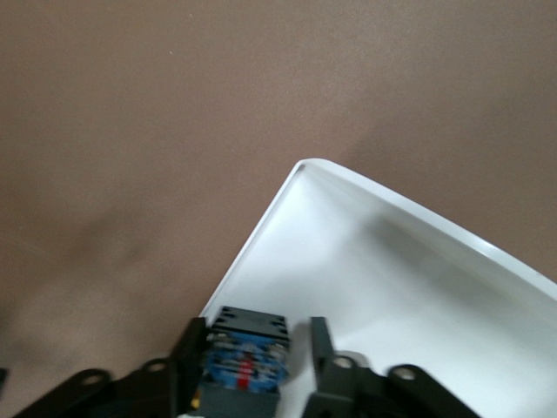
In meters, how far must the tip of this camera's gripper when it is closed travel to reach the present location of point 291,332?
0.02

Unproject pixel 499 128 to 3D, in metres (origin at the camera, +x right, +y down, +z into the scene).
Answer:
(0.160, -0.060, 0.243)

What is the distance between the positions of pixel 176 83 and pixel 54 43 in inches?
3.42

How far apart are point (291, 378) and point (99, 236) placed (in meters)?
0.16

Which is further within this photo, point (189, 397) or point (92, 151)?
point (92, 151)

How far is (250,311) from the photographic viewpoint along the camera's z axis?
17.6 cm

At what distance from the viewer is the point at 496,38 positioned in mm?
239

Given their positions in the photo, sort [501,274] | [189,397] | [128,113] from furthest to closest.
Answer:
[128,113]
[501,274]
[189,397]

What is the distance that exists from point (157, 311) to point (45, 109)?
0.532ft

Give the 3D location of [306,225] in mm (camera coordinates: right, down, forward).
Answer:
(15, 8, 191)

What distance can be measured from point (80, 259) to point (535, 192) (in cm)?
33.5

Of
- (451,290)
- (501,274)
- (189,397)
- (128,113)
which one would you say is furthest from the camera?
(128,113)

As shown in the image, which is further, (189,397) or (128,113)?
(128,113)

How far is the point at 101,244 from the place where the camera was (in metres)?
0.24

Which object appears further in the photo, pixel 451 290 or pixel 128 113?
pixel 128 113

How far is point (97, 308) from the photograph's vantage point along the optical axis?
24.1 centimetres

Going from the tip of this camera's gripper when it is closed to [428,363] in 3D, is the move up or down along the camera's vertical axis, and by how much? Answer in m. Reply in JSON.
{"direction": "down", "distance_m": 0.021}

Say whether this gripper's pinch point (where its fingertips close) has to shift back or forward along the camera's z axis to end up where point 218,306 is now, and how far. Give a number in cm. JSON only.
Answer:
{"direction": "forward", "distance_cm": 4.1}

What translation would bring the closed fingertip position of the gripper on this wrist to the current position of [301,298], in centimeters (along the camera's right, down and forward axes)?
(2.2, -1.1, 2.2)

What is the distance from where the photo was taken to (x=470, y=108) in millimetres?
241

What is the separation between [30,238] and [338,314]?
0.719 ft

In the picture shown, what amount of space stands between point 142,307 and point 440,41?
0.29 meters

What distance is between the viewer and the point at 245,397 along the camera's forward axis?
0.495 feet

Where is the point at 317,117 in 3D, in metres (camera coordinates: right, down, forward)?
(0.026, -0.065, 0.238)

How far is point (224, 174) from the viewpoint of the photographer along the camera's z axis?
23.9 centimetres

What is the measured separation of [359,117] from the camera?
23.9 cm

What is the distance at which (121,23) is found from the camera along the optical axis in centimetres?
23.0
